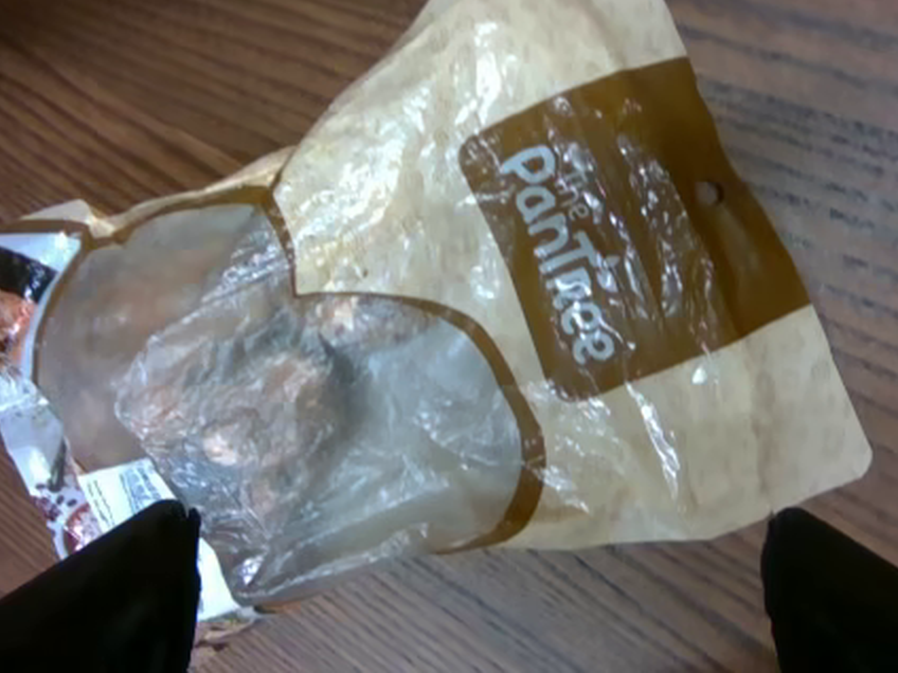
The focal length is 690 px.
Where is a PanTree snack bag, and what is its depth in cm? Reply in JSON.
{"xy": [441, 343], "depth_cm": 17.2}
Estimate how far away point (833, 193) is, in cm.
16.6
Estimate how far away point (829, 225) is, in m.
0.166
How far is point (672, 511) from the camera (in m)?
0.168
